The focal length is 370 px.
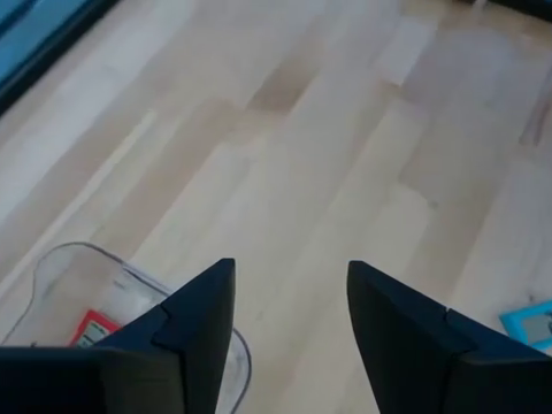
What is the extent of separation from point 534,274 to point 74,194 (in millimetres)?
471

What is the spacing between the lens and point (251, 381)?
0.33 metres

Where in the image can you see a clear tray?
(73, 276)

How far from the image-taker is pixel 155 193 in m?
0.39

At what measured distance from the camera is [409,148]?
0.42 meters

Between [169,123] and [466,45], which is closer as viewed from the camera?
[169,123]

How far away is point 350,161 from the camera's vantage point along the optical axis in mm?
409

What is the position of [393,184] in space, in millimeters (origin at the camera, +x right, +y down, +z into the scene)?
(123, -24, 400)

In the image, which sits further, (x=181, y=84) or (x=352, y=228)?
(x=181, y=84)

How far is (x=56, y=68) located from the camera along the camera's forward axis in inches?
17.56

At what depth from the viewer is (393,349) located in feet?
0.26

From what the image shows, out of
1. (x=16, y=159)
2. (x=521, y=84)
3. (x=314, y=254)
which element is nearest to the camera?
(x=314, y=254)

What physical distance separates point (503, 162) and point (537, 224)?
73 millimetres

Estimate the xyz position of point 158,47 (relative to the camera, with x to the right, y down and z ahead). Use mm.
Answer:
(-149, -201, 462)

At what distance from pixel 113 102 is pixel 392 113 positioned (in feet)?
1.07

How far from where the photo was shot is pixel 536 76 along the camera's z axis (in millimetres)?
458

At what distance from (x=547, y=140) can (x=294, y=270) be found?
1.046 feet

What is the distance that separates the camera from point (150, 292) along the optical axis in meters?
0.35
